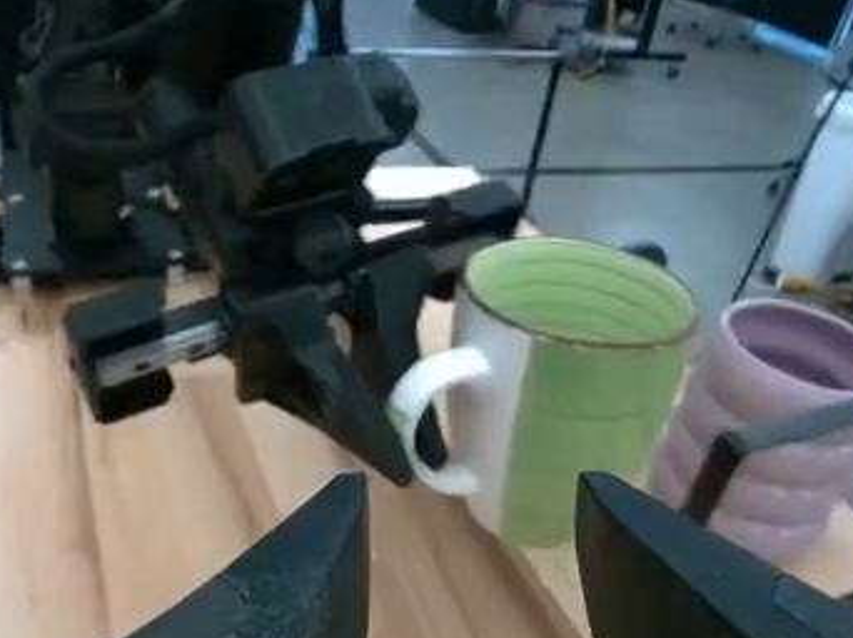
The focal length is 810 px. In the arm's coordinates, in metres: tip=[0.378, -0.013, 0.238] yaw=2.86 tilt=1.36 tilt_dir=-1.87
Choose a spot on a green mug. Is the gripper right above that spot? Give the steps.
Green mug: pixel (574, 397)
Spot straight below the gripper: below the picture
Gap right in the picture ≈ 0.054 m
Gap up in the picture ≈ 0.135 m
Picture right, in the arm's axes = (cos(yaw), sin(yaw)) = (cos(2.86), sin(2.86)) = (-0.961, 0.278)
Picture up, in the arm's axes = (-sin(yaw), cos(yaw)) = (-0.278, -0.961)
Move = gap right · picture right + gap up · picture up = 0.054 · (-0.961, 0.278) + 0.135 · (-0.278, -0.961) = (-0.089, -0.115) m
New position = tip + move = (0.378, -0.013) + (-0.089, -0.115) = (0.289, -0.128) m
Distance to move = √((-0.089)² + (-0.115)²) = 0.145 m
Lined up (within 0.02 m)? 0.145 ≥ 0.02, so no
